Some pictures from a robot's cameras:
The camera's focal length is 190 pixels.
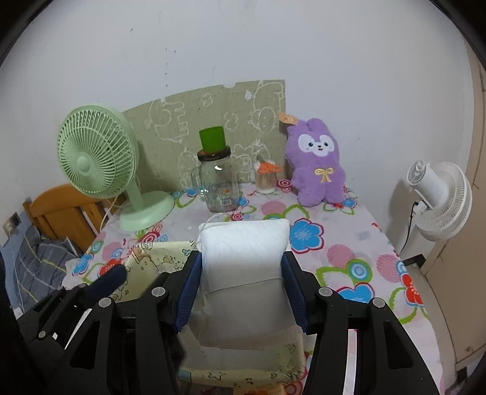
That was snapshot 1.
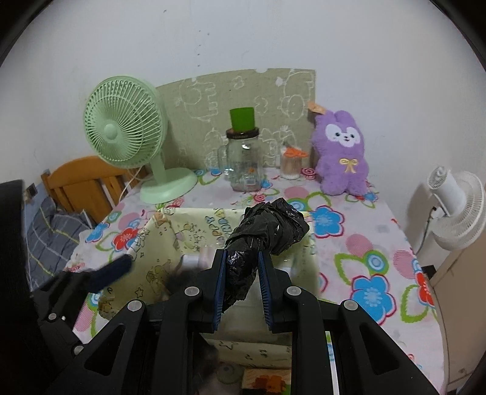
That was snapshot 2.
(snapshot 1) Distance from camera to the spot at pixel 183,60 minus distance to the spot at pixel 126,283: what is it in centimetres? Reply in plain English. I'd say 17 cm.
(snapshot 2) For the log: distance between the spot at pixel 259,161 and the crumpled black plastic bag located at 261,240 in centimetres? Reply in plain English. Approximately 30 cm.
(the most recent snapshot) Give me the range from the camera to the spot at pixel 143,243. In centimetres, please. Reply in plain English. I'd say 20 cm.
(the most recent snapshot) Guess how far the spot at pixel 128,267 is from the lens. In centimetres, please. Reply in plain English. 14 cm, roughly.
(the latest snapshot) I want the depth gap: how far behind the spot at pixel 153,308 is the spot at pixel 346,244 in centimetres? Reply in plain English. The spot at pixel 346,244 sits 20 cm further back.
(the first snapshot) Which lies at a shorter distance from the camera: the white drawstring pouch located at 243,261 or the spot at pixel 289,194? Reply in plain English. The white drawstring pouch located at 243,261 is closer.
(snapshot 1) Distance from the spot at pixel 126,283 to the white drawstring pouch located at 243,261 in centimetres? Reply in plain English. Around 17 cm, point to point.
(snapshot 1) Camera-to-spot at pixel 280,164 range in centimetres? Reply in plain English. Around 51 cm.
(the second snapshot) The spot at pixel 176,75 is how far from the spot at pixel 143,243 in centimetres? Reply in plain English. Approximately 46 cm.
